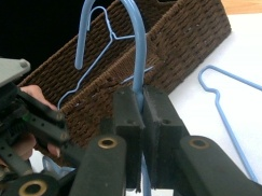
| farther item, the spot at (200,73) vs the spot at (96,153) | The spot at (200,73). |
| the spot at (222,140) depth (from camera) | 29 cm. |
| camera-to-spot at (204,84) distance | 37 cm. |
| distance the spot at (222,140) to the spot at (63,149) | 19 cm. |
